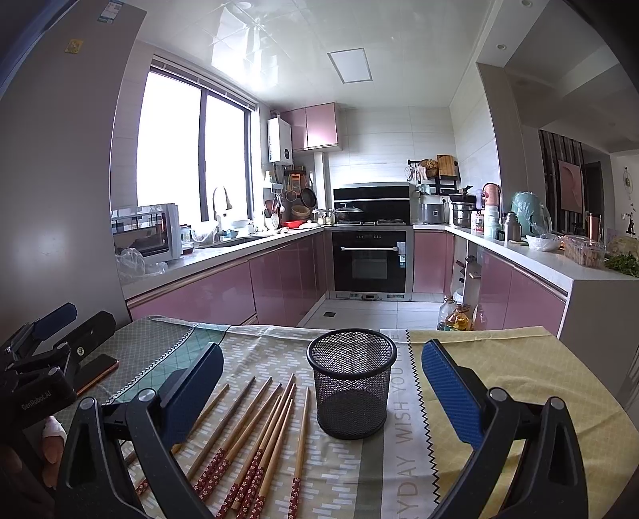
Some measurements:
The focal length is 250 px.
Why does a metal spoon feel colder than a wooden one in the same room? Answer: Metal conducts heat away from your hand faster than wood does.
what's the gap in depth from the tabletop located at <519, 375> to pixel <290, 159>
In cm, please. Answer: 232.5 centimetres
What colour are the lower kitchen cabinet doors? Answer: Pinkish purple
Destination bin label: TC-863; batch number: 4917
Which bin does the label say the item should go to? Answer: The label says it should go to bin TC-863.
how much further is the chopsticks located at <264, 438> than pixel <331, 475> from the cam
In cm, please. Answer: 4.4 centimetres
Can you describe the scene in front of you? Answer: I'm looking over a table covered with a patterned cloth, with a group of wooden sticks and a mesh container on it. Beyond it is a bright kitchen with a large window on the left, an oven at the back and counters along both sides.
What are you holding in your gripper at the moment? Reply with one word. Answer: Nothing
